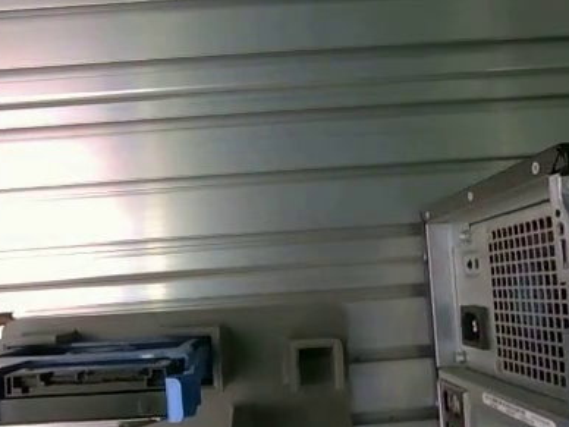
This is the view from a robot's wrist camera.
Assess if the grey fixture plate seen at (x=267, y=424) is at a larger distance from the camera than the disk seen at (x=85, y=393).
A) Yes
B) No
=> A
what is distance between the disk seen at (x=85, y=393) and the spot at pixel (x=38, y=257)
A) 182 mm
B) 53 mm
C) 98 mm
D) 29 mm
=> A
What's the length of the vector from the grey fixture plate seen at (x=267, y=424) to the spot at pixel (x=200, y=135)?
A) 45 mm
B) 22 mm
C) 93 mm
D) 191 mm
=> D
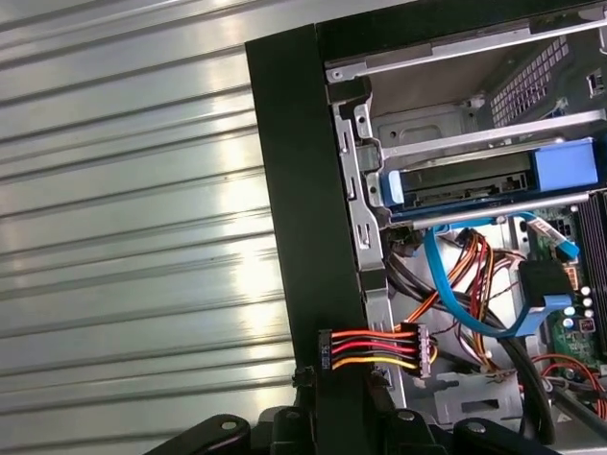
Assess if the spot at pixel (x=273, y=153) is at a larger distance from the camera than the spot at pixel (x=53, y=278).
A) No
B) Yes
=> A
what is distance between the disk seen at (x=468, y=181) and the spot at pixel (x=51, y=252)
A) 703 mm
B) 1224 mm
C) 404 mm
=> C
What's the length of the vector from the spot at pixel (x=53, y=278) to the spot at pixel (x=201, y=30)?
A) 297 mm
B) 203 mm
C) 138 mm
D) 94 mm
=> A
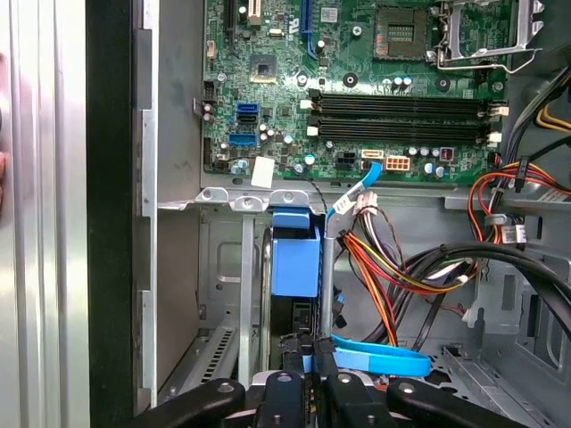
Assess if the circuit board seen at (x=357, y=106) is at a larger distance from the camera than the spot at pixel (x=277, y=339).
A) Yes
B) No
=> A
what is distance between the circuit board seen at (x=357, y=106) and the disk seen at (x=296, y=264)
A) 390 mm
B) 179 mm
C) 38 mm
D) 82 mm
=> B
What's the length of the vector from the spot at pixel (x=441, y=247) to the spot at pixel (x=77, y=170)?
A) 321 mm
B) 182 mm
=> A
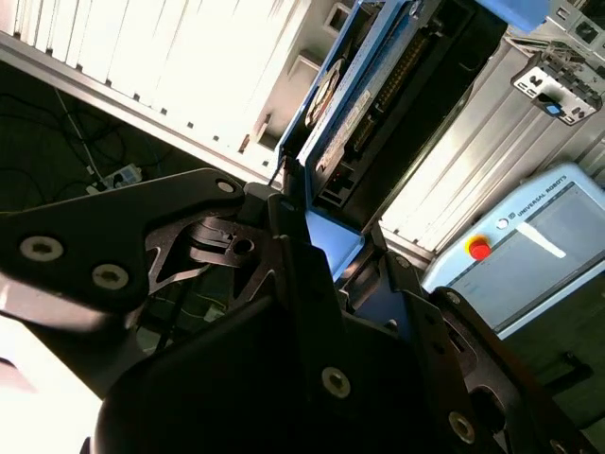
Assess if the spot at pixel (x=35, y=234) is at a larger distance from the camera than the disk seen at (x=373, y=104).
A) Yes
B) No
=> B
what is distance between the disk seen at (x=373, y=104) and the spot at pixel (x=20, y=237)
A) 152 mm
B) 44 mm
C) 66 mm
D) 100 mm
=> D
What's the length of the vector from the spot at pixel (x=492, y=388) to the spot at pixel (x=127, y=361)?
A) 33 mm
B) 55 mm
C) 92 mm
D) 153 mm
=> C
